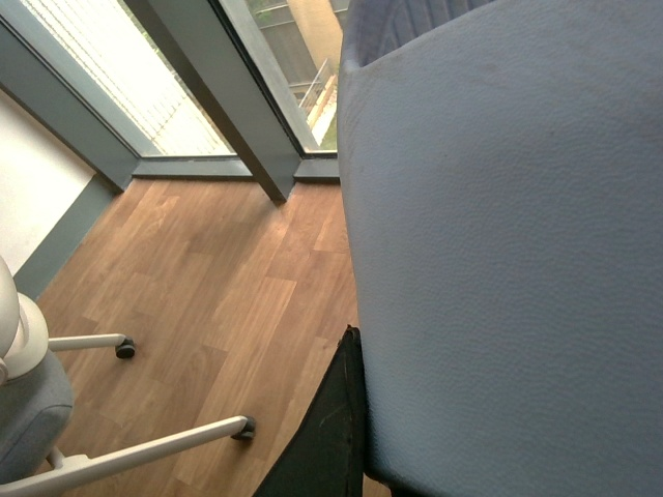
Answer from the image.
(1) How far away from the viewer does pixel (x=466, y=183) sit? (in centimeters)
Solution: 6.4
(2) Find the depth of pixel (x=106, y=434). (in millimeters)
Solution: 1014
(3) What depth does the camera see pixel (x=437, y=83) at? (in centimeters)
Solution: 6.6
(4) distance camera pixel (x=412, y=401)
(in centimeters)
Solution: 7.0
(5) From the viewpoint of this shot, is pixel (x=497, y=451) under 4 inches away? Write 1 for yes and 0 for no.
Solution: 1
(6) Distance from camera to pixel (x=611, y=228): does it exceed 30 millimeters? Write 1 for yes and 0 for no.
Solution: 1
